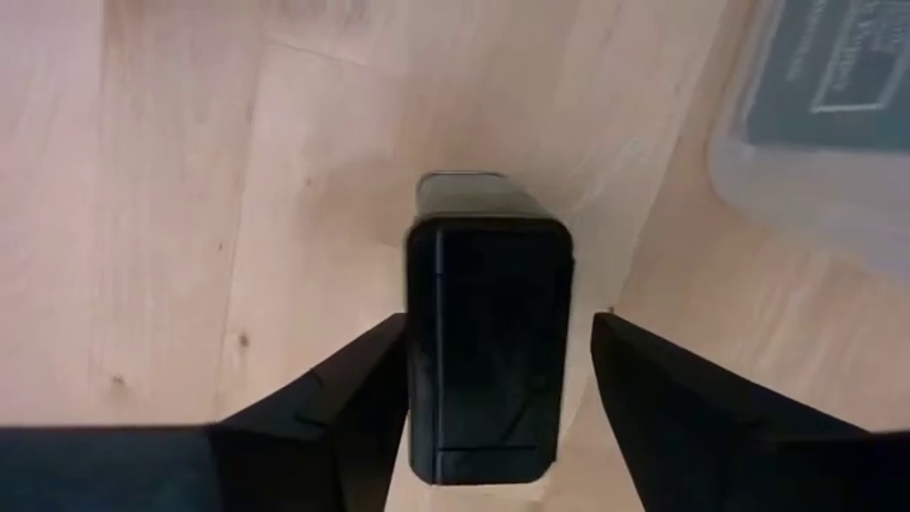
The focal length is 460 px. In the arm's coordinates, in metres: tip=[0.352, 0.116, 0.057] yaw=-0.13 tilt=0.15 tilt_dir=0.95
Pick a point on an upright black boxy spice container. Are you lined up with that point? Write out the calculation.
Upright black boxy spice container: at (488, 342)
Where the gripper would land: (501, 341)
Error right in the picture ≈ -0.006 m
Error up in the picture ≈ 0.008 m
Picture right, in the arm's axes = (cos(yaw), sin(yaw)) = (cos(-0.13), sin(-0.13)) = (0.992, -0.130)
Picture up, in the arm's axes = (-sin(yaw), cos(yaw)) = (0.130, 0.992)
Move = error right × picture right + error up × picture up = -0.006 × (0.992, -0.130) + 0.008 × (0.130, 0.992) = (-0.005, 0.009) m
Target = tip + move = (0.352, 0.116) + (-0.005, 0.009) = (0.347, 0.125) m
Length of the move = √((-0.005)² + 0.009²) = 0.010 m
Lined up (within 0.02 m)? 0.010 < 0.02, so yes
